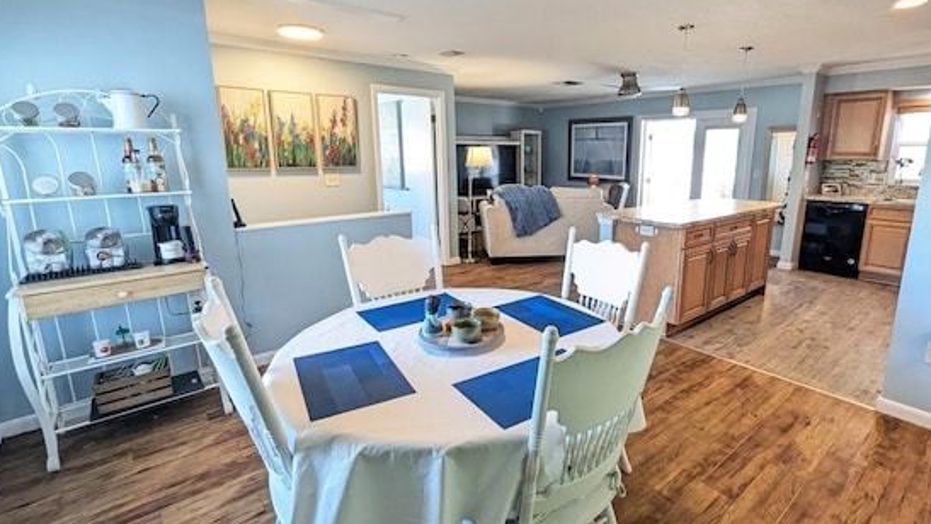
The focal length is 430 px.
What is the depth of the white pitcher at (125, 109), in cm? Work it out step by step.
Edges: (98, 99), (160, 99)
Actual size ≈ 29.8 cm
Size in the image = 160 − 98 = 62 px
Distance from the camera = focal length × actual size / size in the image = 430 × 29.8 / 62 = 206.7 cm
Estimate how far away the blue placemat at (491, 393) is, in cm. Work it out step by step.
Edges: (453, 387), (539, 358)
Actual size ≈ 24.6 cm
Size in the image = √((539 − 453)² + (387 − 358)²) = 91 px
Distance from the camera = focal length × actual size / size in the image = 430 × 24.6 / 91 = 116.2 cm
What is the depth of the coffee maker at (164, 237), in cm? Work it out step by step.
Edges: (162, 204), (171, 262)
Actual size ≈ 30.5 cm
Size in the image = √((171 − 162)² + (262 − 204)²) = 59 px
Distance from the camera = focal length × actual size / size in the image = 430 × 30.5 / 59 = 222.3 cm
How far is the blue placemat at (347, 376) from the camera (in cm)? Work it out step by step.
Edges: (301, 394), (399, 368)
Actual size ≈ 29.2 cm
Size in the image = √((399 − 301)² + (394 − 368)²) = 101 px
Distance from the camera = focal length × actual size / size in the image = 430 × 29.2 / 101 = 124.3 cm
